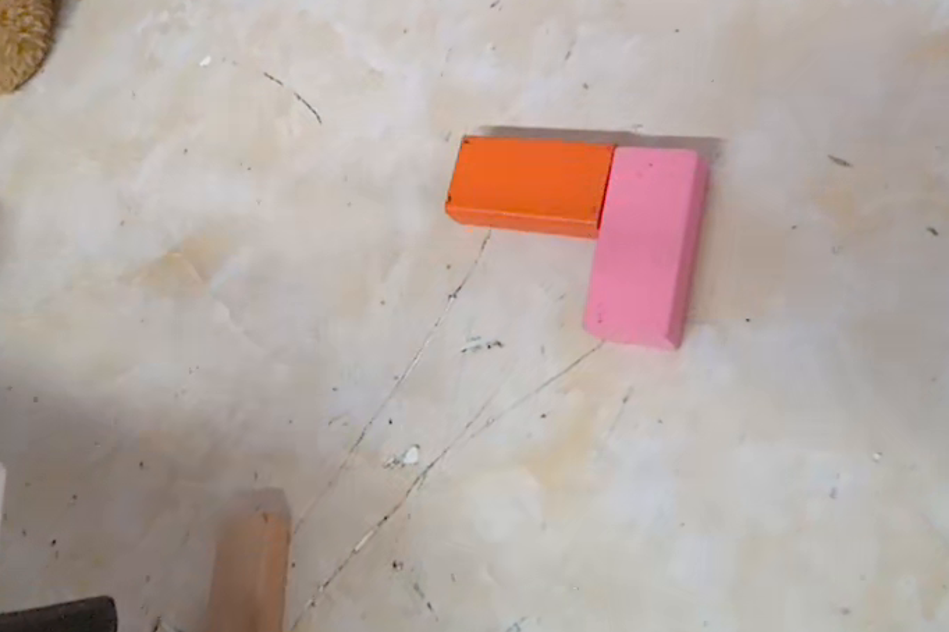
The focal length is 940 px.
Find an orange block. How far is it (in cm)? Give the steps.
Pixel: (528, 184)
Endpoints: (454, 174), (604, 192)
Apparent span = √((604 - 454)² + (192 - 174)²) = 151 px
Real span ≈ 5.6 cm
Depth = focal length · real span / apparent span = 940 · 5.6 / 151 = 34.9 cm
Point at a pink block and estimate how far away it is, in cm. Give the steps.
Pixel: (657, 178)
Endpoints: (630, 344), (660, 149)
Apparent span = √((660 - 630)² + (344 - 149)²) = 197 px
Real span ≈ 6.2 cm
Depth = focal length · real span / apparent span = 940 · 6.2 / 197 = 29.6 cm
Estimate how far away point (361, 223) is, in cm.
38.2
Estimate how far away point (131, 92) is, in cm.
48.2
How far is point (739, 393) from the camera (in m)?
0.29
